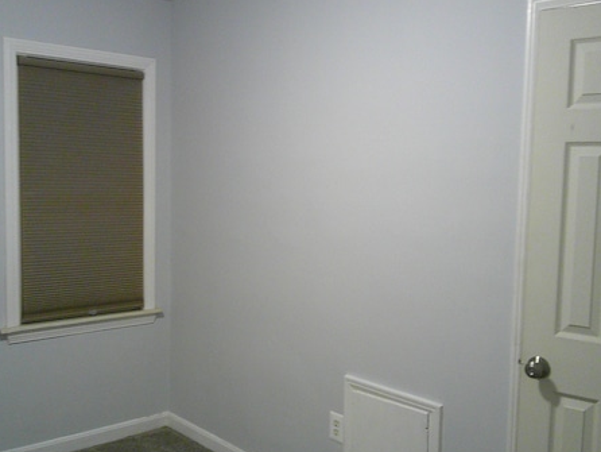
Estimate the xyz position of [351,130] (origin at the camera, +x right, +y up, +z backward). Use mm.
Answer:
(211, 404, -2659)

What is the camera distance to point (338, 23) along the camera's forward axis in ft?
8.83

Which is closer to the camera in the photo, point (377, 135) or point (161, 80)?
point (377, 135)

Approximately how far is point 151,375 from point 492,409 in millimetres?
2119

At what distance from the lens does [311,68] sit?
2816 mm

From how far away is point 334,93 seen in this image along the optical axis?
272 centimetres

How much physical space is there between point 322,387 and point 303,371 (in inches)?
5.2

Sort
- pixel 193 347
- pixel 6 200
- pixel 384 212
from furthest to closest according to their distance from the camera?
pixel 193 347
pixel 6 200
pixel 384 212

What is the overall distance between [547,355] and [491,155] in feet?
2.28

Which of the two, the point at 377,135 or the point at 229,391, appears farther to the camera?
the point at 229,391

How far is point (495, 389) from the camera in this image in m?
2.23

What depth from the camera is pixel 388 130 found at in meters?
2.52

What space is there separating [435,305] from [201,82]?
6.00 ft

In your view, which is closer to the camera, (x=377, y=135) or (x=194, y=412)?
(x=377, y=135)

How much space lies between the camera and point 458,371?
7.69ft

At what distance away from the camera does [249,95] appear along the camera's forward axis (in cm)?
313

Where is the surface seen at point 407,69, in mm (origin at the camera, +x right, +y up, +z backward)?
(412, 605, -2457)

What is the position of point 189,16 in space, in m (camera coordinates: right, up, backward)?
(-0.62, 1.17, -3.47)

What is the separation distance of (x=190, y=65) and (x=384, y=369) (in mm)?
1987

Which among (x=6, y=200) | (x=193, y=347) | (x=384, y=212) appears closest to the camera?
(x=384, y=212)

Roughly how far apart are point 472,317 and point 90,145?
2.15 meters

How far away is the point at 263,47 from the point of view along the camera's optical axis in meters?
3.05

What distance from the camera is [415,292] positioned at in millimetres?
2464
